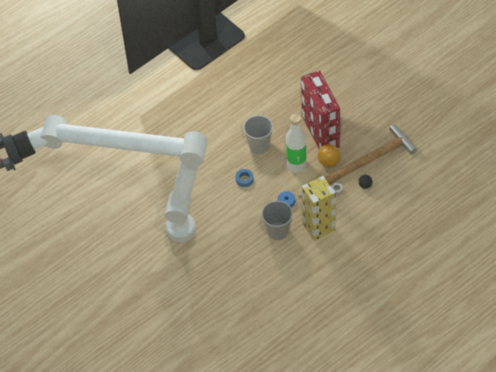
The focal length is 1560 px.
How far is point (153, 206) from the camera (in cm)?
466.0
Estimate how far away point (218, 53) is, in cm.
498.0
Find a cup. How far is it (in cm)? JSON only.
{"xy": [277, 219], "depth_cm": 459.5}
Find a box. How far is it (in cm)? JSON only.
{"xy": [320, 110], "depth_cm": 459.4}
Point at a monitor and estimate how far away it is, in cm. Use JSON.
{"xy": [177, 30], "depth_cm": 487.7}
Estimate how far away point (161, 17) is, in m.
4.78
